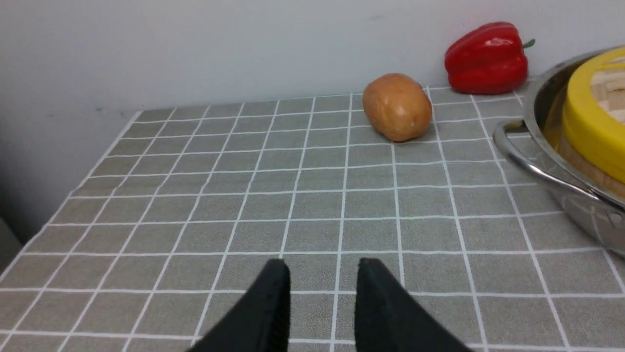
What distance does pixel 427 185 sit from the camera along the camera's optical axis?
376 millimetres

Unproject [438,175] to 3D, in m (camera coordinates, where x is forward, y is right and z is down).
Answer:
(0.385, 0.108, -0.005)

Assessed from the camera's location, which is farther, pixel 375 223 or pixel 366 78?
pixel 366 78

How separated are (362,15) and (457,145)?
7.25 inches

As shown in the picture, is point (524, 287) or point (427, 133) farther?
point (427, 133)

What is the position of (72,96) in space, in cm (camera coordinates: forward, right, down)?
(58.3, -31.8, -11.2)

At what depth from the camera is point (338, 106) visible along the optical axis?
1.697ft

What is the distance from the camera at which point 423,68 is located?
1.701 feet

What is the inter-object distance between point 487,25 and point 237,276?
0.364m

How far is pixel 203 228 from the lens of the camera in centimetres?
37.3

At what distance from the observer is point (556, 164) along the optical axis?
0.270 m

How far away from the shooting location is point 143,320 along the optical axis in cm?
30.0

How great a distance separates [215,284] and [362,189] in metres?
0.147

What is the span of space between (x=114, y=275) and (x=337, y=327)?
0.181 meters

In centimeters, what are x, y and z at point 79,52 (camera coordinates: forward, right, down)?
(54.1, -28.6, -15.7)

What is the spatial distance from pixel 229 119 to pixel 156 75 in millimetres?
114

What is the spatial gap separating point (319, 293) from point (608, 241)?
0.600 ft

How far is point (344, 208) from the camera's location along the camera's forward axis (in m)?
0.369

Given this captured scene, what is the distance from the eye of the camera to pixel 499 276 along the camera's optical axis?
0.955 ft

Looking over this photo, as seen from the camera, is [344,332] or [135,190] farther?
[135,190]

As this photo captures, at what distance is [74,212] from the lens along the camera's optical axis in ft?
1.373
